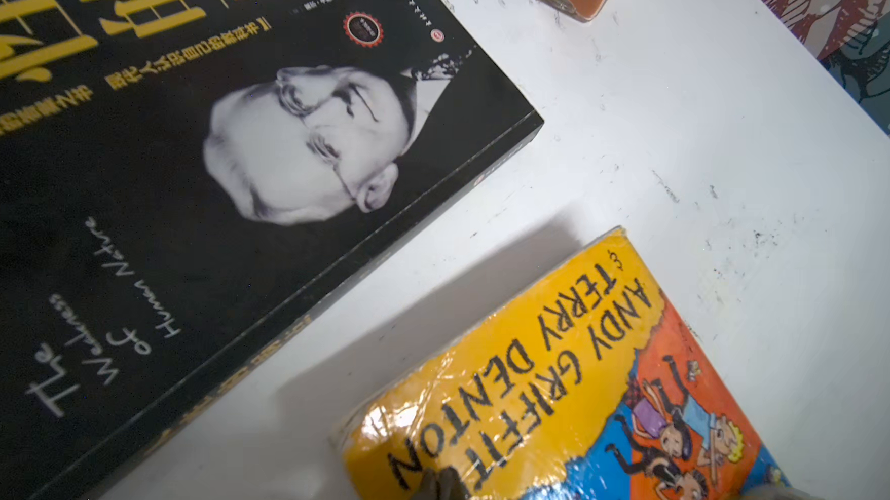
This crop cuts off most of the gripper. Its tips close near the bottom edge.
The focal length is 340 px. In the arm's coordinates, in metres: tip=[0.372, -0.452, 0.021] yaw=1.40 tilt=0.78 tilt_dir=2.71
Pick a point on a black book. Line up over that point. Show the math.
Black book: pixel (162, 204)
Spot straight below the gripper: (430, 479)
Error right in the picture ≈ -0.079 m
Error up in the picture ≈ 0.072 m
Picture right, in the arm's axes = (cos(yaw), sin(yaw)) = (cos(1.40), sin(1.40)) = (0.170, 0.985)
Picture up, in the arm's axes = (-sin(yaw), cos(yaw)) = (-0.985, 0.170)
Move = error right · picture right + error up · picture up = -0.079 · (0.170, 0.985) + 0.072 · (-0.985, 0.170) = (-0.084, -0.066) m
Goal = tip + move = (0.372, -0.452) + (-0.084, -0.066) = (0.288, -0.518) m
Distance to move = √((-0.084)² + (-0.066)²) = 0.107 m
Lined up already (within 0.02 m)? 0.107 ≥ 0.02, so no
